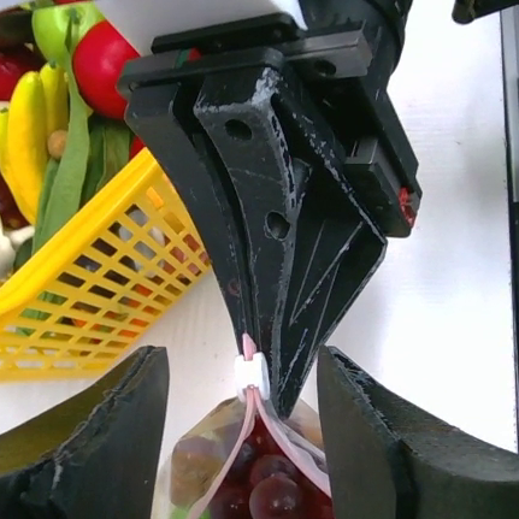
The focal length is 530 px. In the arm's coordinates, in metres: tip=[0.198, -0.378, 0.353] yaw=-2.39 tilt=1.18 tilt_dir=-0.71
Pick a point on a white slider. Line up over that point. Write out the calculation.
White slider: pixel (251, 373)
Going straight down, the gripper lands at: (267, 377)
Offset right in the picture ≈ -0.006 m
Offset up in the picture ≈ 0.001 m
Picture right, in the arm's axes = (cos(yaw), sin(yaw)) = (cos(-2.39), sin(-2.39)) = (-0.731, -0.683)
Picture up, in the arm's axes = (-sin(yaw), cos(yaw)) = (0.683, -0.731)
Move = offset right · picture right + offset up · picture up = -0.006 · (-0.731, -0.683) + 0.001 · (0.683, -0.731) = (0.005, 0.003) m
Target = tip + move = (0.198, -0.378) + (0.005, 0.003) = (0.203, -0.375) m
Length of the move = √(0.005² + 0.003²) = 0.006 m
Lined up before moving (within 0.02 m)? 0.006 < 0.02, so yes
